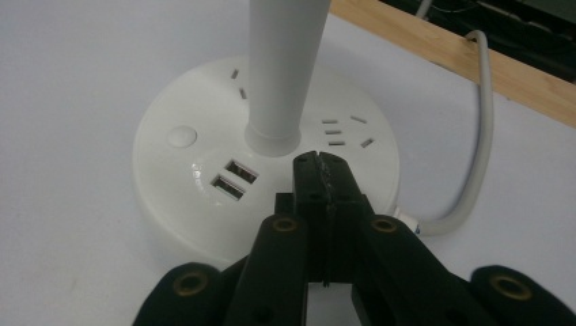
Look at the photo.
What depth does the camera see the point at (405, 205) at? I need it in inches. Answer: About 6.1 inches
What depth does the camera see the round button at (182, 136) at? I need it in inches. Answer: About 4.9 inches
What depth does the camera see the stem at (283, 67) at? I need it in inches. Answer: About 3.5 inches
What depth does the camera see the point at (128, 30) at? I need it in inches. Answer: About 8.0 inches
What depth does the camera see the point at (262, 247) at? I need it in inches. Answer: About 2.5 inches
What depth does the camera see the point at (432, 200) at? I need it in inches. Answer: About 6.2 inches
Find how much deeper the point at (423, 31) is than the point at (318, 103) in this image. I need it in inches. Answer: About 5.8 inches
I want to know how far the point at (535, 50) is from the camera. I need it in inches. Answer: About 63.6 inches
